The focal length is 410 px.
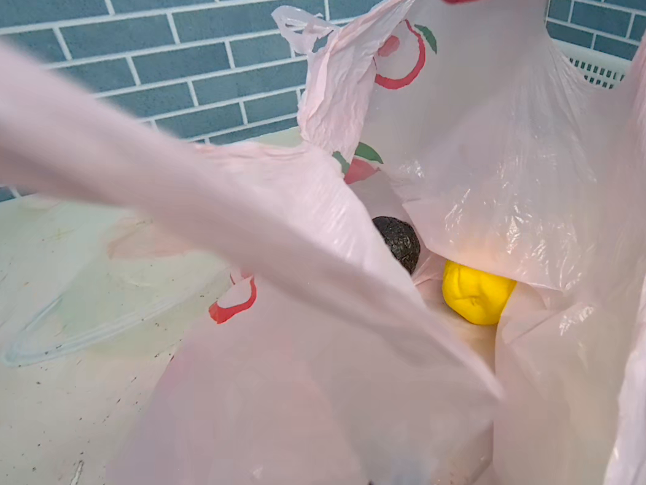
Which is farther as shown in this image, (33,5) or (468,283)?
(33,5)

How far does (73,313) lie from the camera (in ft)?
1.42

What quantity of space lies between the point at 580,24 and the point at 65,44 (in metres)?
0.81

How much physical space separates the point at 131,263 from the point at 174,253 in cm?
4.3

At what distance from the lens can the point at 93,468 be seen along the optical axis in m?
0.31

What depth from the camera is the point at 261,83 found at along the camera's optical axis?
66.9cm

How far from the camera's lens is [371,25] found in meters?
0.22

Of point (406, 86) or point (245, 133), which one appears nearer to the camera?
point (406, 86)

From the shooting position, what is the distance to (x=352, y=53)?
0.723 feet

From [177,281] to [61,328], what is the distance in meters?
0.10

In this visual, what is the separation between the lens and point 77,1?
0.55 m

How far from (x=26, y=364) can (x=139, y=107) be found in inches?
14.35

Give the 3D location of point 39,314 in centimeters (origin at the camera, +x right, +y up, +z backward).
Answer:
(-25.3, -6.0, -43.6)

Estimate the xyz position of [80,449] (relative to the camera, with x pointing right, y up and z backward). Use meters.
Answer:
(-0.161, -0.131, -0.323)

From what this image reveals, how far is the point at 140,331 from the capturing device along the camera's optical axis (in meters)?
0.40

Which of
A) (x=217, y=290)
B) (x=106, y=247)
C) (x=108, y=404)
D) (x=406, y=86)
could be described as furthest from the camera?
(x=106, y=247)

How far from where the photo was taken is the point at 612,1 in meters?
0.61

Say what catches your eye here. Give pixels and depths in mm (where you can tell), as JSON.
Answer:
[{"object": "bright yellow fruit", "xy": [478, 291], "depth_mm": 309}, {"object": "plastic bag", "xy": [521, 162]}]
